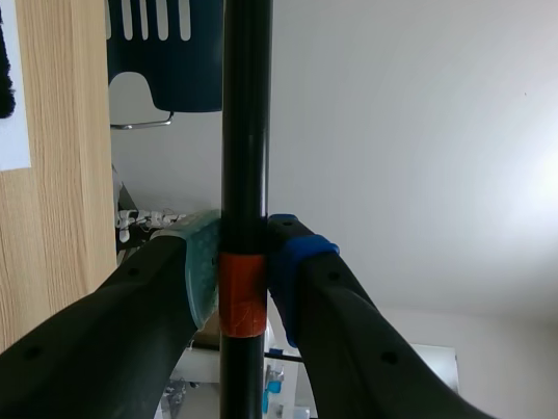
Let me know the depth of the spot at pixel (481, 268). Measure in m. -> 1.930m
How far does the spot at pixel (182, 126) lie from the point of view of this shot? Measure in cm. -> 154.3cm
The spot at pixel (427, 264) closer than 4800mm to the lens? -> yep
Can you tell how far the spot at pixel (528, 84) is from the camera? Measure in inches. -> 47.3in
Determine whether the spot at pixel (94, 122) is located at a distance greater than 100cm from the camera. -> nope
